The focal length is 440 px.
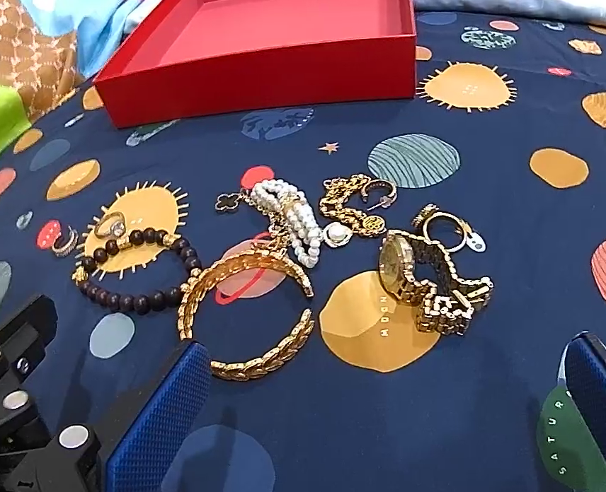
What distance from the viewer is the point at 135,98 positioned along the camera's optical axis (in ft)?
0.99

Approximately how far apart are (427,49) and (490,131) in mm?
140

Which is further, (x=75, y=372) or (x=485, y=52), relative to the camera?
(x=485, y=52)

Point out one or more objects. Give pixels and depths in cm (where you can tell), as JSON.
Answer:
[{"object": "gold bangle", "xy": [253, 368]}, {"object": "dark bead bracelet", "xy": [132, 302]}, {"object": "gold chain", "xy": [348, 209]}, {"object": "pearl strand", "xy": [291, 215]}, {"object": "gold watch", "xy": [423, 276], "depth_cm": 17.5}, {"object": "empty red box", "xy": [274, 77], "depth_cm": 27.5}]

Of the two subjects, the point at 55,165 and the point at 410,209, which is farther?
the point at 55,165

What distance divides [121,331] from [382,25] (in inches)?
12.81

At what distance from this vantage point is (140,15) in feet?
1.62

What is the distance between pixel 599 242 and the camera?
0.17m

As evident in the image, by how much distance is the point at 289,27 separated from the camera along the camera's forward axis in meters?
0.38

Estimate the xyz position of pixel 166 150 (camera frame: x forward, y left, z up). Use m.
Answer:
(0.284, 0.095, 0.063)

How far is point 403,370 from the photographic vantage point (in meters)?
0.15

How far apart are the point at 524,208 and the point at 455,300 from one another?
0.07m

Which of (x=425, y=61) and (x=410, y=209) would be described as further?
(x=425, y=61)

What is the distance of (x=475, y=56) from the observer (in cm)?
31.9

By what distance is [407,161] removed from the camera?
230 millimetres

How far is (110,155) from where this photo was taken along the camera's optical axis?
11.72 inches

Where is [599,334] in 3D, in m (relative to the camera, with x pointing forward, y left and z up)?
(0.136, -0.110, -0.036)

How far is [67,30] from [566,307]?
59.9 cm
